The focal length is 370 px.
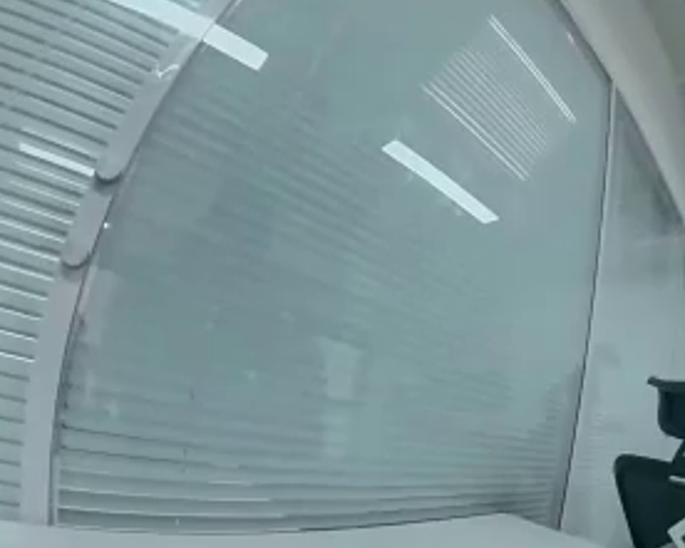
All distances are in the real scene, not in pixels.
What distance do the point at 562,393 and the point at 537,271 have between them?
0.345m

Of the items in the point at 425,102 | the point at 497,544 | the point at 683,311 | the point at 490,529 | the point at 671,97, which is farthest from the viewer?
the point at 671,97

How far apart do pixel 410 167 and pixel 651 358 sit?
1.387 m

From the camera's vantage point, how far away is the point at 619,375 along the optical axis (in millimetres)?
1016

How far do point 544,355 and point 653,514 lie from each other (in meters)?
0.481

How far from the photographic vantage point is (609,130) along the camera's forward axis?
116.8 cm

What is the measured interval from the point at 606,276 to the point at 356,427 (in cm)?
97.7

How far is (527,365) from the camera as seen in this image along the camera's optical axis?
2.552 feet

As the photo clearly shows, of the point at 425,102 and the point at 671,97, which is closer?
the point at 425,102

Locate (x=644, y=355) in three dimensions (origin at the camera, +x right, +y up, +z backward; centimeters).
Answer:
(119.8, -28.5, -115.9)

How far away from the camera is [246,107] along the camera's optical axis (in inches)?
21.69

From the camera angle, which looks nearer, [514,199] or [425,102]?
[425,102]

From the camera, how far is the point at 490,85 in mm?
825

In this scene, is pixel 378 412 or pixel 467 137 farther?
pixel 467 137

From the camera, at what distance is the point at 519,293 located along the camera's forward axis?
0.791 m

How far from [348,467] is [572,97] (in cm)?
123.0

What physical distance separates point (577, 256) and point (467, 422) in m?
0.624

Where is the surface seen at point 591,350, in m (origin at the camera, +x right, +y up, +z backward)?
(0.722, -0.204, -0.919)

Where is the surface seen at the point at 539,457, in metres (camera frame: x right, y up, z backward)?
(0.473, -0.454, -0.764)

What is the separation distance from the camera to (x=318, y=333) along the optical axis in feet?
1.820

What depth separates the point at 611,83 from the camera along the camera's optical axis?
1.234 m

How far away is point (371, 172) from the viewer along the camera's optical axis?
2.092 ft

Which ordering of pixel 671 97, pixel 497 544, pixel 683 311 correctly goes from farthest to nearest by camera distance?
pixel 671 97 → pixel 683 311 → pixel 497 544
